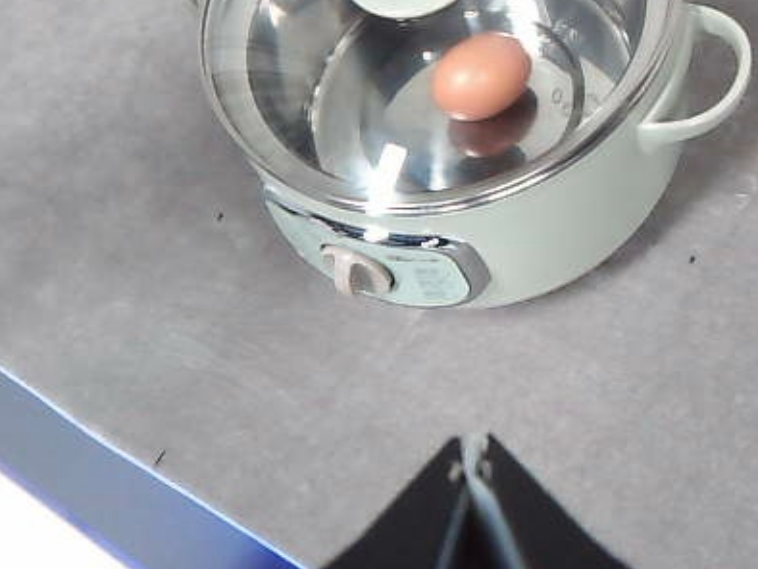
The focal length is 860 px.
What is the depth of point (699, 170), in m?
0.519
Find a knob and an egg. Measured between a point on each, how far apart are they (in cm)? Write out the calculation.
Knob: at (356, 273), depth ≈ 43.1 cm
Egg: at (481, 74), depth ≈ 47.4 cm
Gap in the image plane ≈ 12.7 cm
Depth gap = 47.4 − 43.1 = 4.3 cm
Total distance = √(gap in the image plane² + depth gap²) = √(12.7² + 4.3²) = 13.4 cm
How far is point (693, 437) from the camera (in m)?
0.458
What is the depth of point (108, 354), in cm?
54.4
